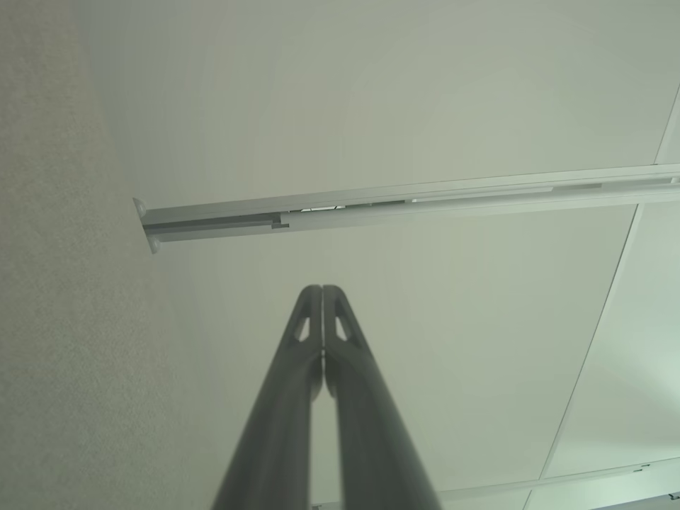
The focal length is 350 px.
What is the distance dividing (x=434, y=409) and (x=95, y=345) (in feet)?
2.85

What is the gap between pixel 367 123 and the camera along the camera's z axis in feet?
1.87

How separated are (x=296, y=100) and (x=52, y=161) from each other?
1.313 ft

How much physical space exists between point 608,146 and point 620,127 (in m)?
0.04

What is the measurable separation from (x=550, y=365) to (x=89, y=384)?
3.151 feet

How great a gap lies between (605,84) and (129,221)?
2.313 ft

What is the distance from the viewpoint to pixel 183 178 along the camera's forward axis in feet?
1.95

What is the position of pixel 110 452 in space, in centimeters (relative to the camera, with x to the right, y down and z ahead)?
(-16.8, 14.5, 24.7)

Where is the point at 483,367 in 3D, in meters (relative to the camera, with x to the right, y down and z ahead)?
(0.346, 0.274, 0.864)

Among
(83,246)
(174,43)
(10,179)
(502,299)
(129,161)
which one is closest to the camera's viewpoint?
(10,179)

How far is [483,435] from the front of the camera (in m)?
0.99

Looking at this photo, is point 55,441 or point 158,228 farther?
point 158,228

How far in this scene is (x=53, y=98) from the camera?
0.22 meters

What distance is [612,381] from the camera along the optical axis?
92.2 cm

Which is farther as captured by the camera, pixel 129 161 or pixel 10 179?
pixel 129 161

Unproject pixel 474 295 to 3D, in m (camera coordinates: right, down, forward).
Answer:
(0.287, 0.085, 0.760)

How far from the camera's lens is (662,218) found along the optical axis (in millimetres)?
699

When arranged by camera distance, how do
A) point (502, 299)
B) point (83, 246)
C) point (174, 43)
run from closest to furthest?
1. point (83, 246)
2. point (174, 43)
3. point (502, 299)

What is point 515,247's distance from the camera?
0.71m

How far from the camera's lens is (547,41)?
513mm

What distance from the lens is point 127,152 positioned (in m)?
0.56

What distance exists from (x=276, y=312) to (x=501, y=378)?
582mm
